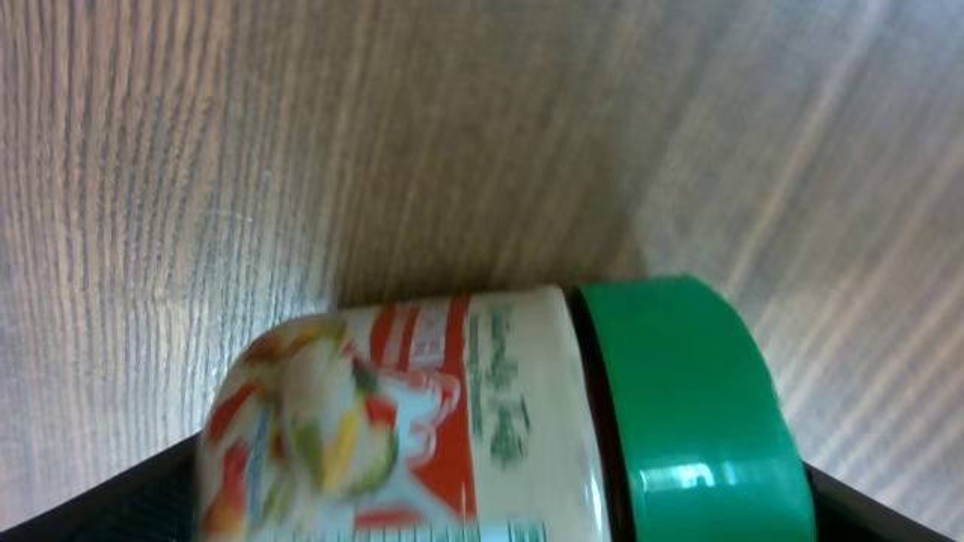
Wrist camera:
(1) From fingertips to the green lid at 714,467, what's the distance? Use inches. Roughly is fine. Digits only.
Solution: 2
